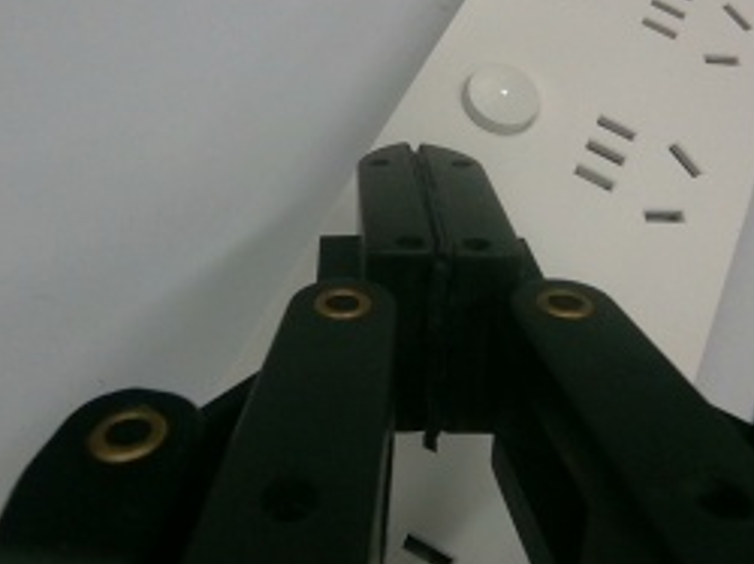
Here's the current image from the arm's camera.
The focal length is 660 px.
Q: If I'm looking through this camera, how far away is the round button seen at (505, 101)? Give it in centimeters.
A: 12.3
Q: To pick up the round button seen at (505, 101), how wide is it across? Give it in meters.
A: 0.015
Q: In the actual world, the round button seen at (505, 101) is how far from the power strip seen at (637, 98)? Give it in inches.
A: 1.1
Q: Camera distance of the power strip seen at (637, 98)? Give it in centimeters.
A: 12.8
